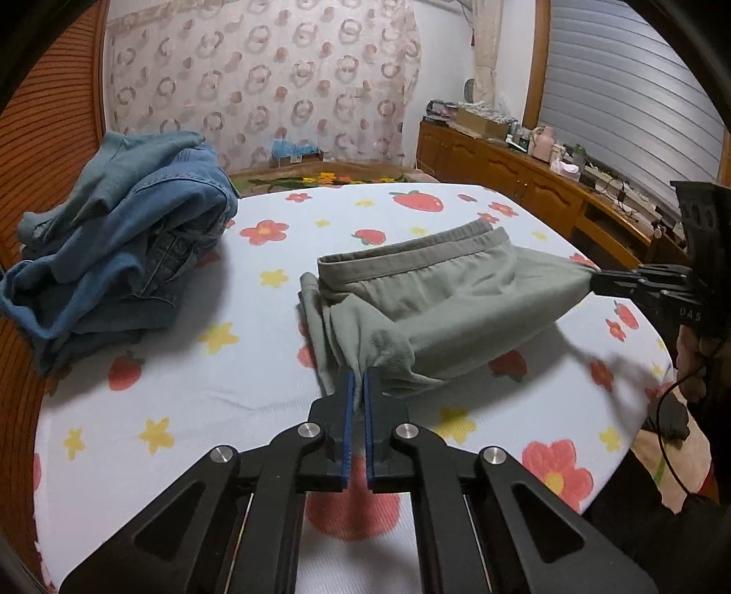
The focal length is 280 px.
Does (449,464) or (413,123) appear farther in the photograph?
(413,123)

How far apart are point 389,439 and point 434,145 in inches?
90.25

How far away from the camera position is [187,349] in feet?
0.568

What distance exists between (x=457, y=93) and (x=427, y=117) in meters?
0.411

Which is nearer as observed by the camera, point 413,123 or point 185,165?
point 185,165

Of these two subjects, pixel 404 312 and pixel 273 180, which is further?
pixel 273 180

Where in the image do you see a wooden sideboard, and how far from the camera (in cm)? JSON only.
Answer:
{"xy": [526, 183], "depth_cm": 124.7}

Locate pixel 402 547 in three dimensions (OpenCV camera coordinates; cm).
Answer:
(2.1, 11.4, 9.8)

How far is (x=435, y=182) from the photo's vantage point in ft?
4.372

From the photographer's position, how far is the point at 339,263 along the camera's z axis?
16.6 centimetres

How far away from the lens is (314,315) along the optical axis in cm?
18.1

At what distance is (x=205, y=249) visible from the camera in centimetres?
20.2

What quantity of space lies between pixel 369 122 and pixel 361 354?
2.185 metres

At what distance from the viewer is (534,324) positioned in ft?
0.496

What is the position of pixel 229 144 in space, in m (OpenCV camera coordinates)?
(-0.896, -1.140, 1.569)

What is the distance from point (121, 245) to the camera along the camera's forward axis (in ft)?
0.411

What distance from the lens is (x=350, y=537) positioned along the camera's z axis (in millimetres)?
101

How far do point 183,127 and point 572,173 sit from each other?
2376 millimetres

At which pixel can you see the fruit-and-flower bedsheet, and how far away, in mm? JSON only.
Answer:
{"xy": [229, 379], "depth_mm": 161}

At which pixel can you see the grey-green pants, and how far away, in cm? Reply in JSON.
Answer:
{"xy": [439, 293], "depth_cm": 15.9}
